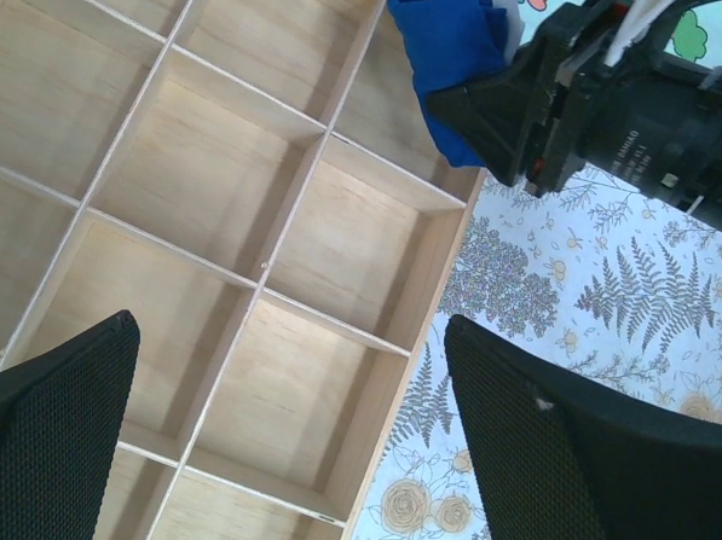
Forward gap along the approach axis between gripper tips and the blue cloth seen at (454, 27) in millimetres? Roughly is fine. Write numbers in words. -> one hundred eighty-nine millimetres
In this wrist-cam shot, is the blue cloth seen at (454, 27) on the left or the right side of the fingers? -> right
